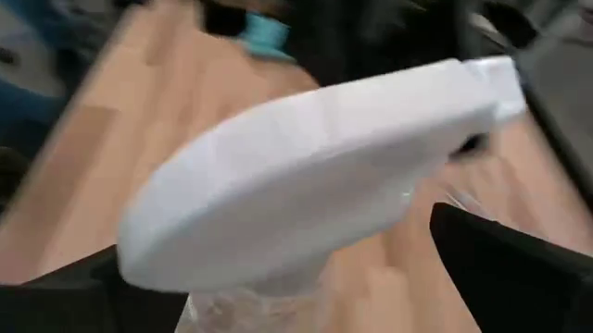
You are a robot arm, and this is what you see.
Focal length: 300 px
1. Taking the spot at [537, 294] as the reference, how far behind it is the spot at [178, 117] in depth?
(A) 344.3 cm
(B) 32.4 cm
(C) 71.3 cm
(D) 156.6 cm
B
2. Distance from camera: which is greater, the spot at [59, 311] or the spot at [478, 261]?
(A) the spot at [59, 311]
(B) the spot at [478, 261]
B
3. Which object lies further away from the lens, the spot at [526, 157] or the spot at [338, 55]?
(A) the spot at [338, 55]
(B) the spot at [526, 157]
B
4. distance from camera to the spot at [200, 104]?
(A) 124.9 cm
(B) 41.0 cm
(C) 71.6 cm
B
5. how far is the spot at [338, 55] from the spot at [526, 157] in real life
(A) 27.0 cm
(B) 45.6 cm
B
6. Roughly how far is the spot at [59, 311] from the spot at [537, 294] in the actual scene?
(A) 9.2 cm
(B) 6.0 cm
A
